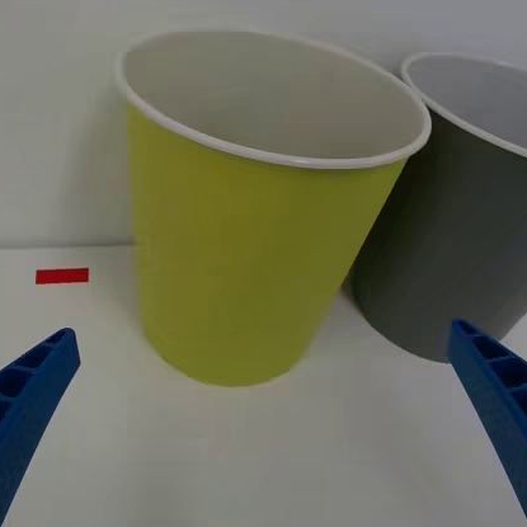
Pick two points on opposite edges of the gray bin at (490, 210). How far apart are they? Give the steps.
Physical size: about 28.0 cm
Edges: (440, 359), (512, 67)
Size in pixels = sqrt((512 - 440)^2 + (359 - 67)^2) = 301 px
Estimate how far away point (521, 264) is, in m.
0.372
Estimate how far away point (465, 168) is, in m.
0.346
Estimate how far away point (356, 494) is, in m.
0.349
